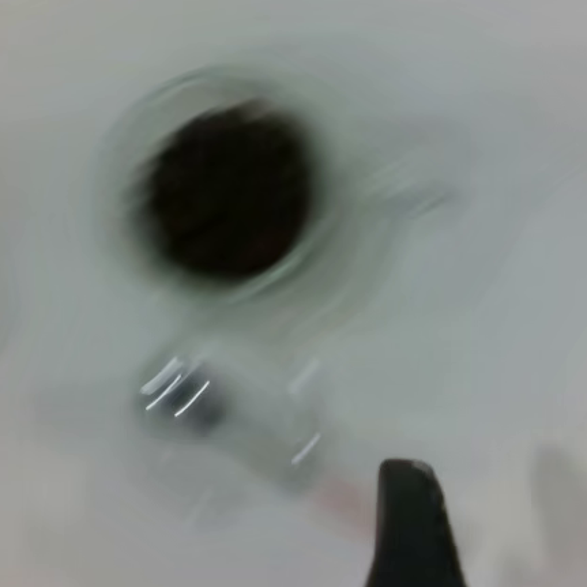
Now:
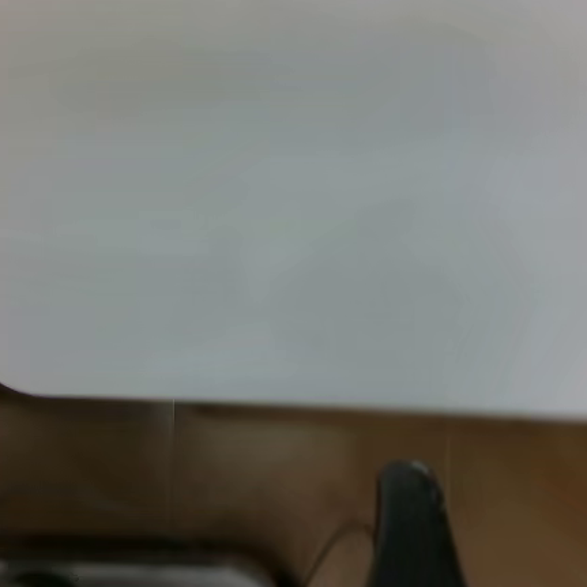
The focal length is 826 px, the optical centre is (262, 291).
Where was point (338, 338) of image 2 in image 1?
out of view
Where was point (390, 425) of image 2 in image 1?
out of view
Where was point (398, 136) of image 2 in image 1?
out of view
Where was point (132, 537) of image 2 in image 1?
out of view
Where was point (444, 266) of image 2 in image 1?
out of view
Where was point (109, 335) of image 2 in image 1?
out of view
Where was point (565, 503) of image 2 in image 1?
out of view
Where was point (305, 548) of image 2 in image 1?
out of view
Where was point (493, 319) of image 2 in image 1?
out of view
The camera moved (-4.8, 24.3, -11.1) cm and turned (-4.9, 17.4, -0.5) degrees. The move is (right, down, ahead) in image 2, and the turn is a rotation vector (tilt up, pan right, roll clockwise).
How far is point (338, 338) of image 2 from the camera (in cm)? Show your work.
Same point in image 1: out of view, so can't triangulate
Depth ≈ 41.4 cm
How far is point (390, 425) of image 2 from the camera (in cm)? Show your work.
Same point in image 1: out of view, so can't triangulate
Depth ≈ 82.2 cm
